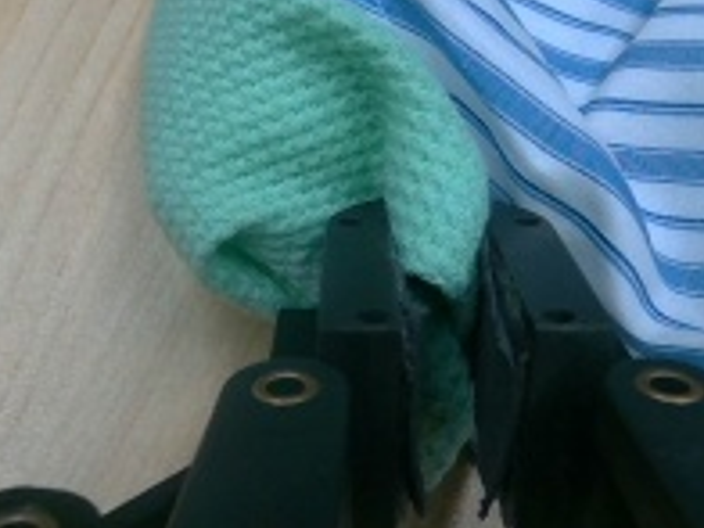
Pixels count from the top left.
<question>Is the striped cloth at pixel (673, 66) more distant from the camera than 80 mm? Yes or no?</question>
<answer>Yes.</answer>
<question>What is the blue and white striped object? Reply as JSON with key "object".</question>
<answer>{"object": "cloth"}</answer>
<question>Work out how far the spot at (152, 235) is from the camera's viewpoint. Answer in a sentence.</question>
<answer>The spot at (152, 235) has a depth from the camera of 122 mm.</answer>
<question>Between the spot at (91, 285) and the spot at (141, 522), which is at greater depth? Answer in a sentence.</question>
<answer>Comparing the spot at (141, 522) and the spot at (91, 285), the more distant object is the spot at (91, 285).</answer>
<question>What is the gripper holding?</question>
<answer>A green textured cloth</answer>
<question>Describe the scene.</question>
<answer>A black gripper has its two fingers around part of a textured mint-green cloth. A white cloth with blue stripes lies beside it on the right. Both are on a light wood-grain surface.</answer>
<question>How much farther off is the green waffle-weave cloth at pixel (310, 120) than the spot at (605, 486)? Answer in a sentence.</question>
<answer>The camera's distance to the green waffle-weave cloth at pixel (310, 120) is greater than its distance to the spot at (605, 486) by 20 mm.</answer>
